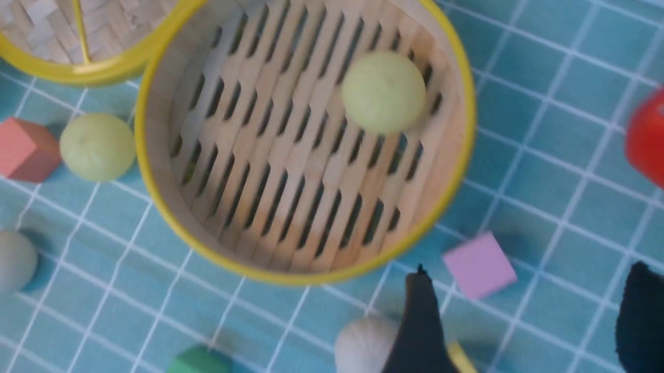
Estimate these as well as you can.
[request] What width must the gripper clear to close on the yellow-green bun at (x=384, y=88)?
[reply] 54 millimetres
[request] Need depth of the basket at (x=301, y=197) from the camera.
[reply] 338 millimetres
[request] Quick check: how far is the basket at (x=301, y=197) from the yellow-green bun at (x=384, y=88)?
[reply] 98 millimetres
